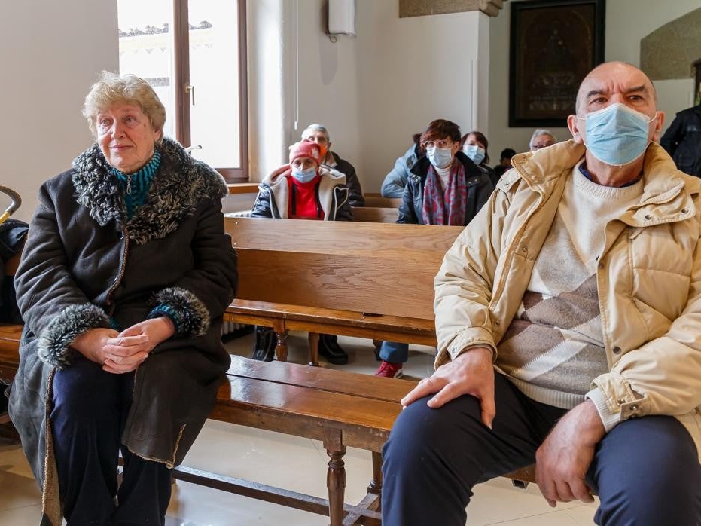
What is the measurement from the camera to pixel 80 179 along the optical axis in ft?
7.08

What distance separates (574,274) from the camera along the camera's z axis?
1.75 meters

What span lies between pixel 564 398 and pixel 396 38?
5.50 meters

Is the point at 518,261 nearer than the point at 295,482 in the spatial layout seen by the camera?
Yes

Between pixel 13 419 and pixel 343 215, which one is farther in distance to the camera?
pixel 343 215

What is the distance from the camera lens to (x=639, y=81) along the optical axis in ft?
6.06

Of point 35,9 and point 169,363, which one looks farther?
point 35,9

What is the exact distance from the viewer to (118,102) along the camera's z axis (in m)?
2.17

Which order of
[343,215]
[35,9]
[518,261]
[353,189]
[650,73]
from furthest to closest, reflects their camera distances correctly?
[650,73] → [353,189] → [343,215] → [35,9] → [518,261]

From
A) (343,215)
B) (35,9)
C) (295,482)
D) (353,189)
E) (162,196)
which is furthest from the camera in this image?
(353,189)

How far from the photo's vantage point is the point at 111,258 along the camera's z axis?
6.96ft

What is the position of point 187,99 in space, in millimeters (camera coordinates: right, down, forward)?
(-1008, -1010, 4899)

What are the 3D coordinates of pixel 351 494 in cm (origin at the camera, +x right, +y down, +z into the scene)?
(0, 76, 261)

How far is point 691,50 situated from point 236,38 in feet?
17.0

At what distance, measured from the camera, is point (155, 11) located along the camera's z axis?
4.72 meters

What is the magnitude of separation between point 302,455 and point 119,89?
150 centimetres

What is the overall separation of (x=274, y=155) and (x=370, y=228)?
258cm

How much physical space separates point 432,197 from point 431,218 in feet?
0.34

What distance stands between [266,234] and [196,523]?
4.03 ft

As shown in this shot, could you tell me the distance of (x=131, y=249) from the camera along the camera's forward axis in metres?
2.12

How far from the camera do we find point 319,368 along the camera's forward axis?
2.35 m

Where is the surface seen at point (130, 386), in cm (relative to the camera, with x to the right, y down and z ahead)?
(-55, 31, 200)

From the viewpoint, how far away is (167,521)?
2420 mm
